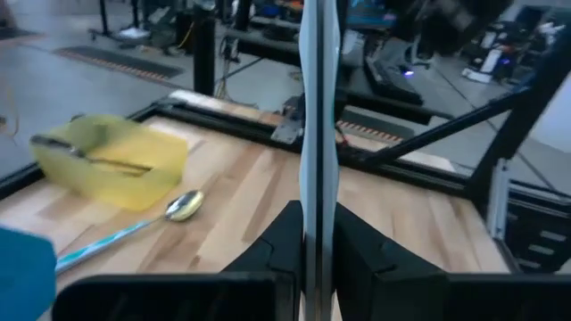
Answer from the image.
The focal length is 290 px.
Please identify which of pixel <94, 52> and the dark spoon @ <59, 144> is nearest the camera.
The dark spoon @ <59, 144>

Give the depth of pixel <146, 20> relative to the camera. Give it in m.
4.47 m

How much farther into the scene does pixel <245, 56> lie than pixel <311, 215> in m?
0.92 m

